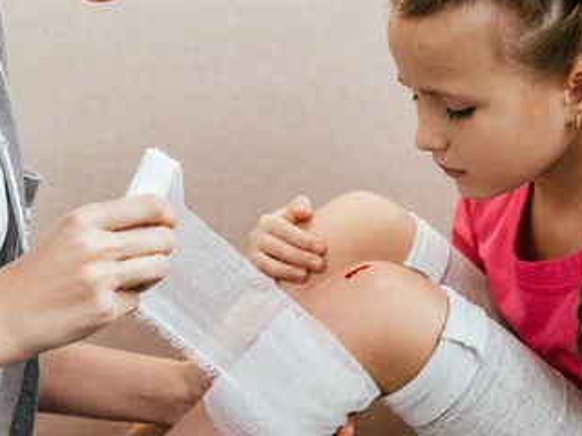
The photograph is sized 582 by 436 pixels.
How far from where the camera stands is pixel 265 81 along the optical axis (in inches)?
58.7

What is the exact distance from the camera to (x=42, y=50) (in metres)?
1.48

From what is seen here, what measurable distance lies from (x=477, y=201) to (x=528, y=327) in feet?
0.54

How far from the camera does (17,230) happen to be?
106 centimetres

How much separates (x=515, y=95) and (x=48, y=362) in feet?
1.69

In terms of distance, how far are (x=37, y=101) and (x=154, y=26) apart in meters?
0.16

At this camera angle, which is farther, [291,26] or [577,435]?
[291,26]

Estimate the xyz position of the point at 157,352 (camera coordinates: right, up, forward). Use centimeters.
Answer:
(-15, -15, 146)

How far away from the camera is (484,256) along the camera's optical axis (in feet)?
4.64

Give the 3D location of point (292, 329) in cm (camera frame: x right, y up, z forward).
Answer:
(0, -10, 111)

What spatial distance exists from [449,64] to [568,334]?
0.29 meters

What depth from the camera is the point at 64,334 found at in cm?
85

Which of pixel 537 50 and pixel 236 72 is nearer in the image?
pixel 537 50

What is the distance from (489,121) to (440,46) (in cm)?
8

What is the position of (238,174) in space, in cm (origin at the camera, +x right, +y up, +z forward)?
(-6, 5, 147)

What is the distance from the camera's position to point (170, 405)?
1.28 metres

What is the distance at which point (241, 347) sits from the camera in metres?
1.11

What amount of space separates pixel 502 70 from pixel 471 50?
0.03 metres

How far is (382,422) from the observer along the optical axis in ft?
4.86

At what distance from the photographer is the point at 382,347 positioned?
114cm

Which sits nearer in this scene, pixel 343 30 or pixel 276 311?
pixel 276 311
